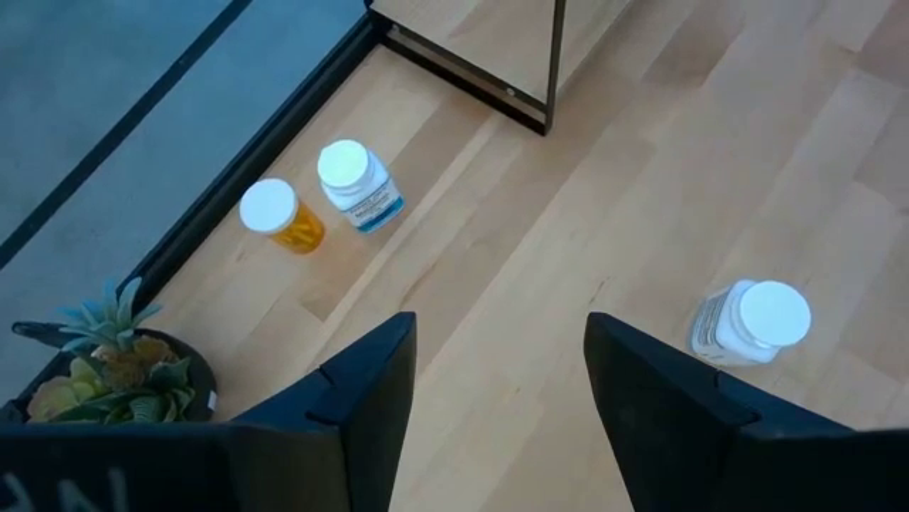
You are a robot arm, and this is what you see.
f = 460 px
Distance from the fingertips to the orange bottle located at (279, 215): 29 cm.
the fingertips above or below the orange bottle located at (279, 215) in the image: Below.
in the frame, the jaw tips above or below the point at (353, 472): Above.
